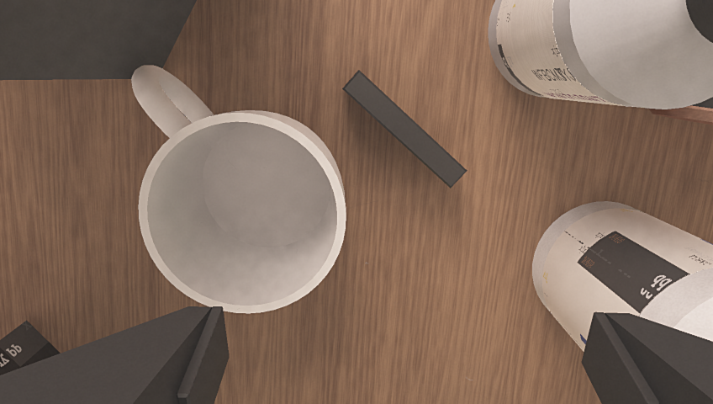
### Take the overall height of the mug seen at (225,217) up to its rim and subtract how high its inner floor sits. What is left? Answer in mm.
60

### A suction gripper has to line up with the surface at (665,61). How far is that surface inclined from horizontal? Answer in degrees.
57

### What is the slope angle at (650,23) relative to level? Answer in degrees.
57

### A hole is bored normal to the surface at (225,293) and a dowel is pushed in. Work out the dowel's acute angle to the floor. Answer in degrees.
1

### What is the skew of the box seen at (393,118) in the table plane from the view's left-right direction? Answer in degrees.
42

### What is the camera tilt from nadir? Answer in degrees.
13

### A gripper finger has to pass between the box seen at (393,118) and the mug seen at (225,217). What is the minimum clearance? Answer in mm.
22

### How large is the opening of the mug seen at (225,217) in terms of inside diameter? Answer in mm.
70

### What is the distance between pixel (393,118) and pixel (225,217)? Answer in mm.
96

